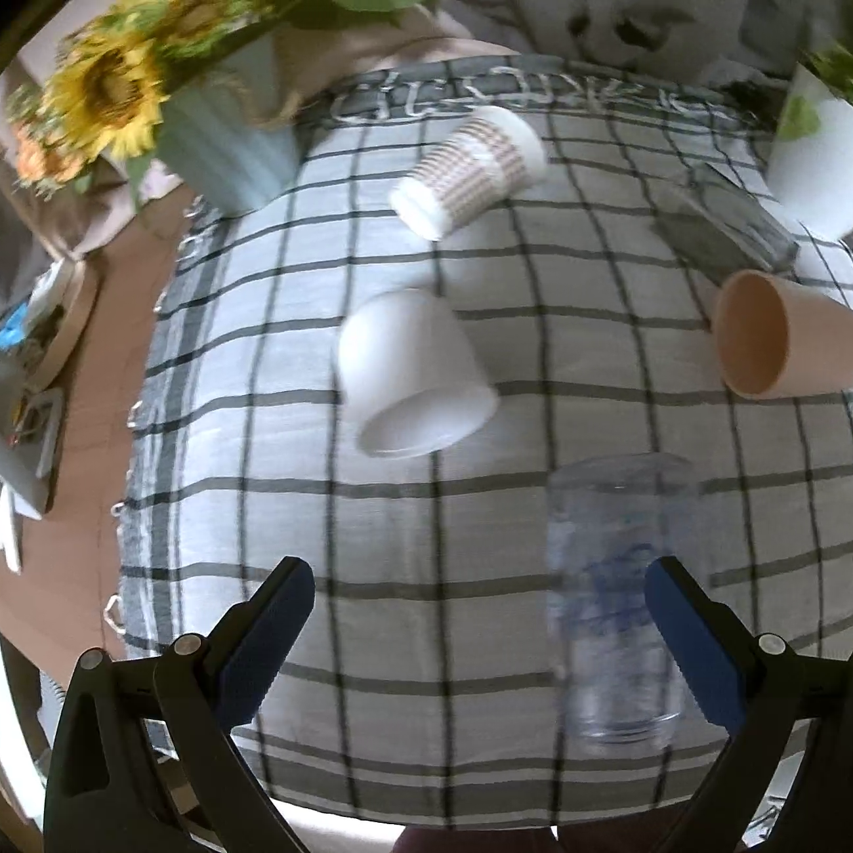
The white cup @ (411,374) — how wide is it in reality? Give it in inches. 2.5 inches
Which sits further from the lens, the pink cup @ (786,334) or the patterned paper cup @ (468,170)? the patterned paper cup
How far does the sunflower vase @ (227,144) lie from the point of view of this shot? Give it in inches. 7.9 inches
